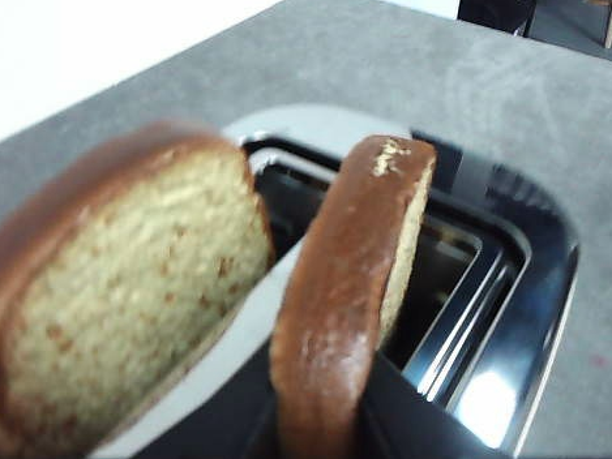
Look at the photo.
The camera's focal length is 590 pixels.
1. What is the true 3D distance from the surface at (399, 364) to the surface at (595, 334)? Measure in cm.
27.6
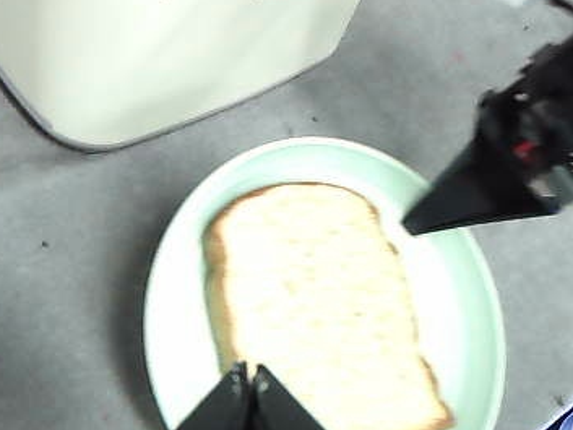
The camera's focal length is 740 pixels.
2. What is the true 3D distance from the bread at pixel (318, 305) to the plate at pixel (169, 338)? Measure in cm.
8.4
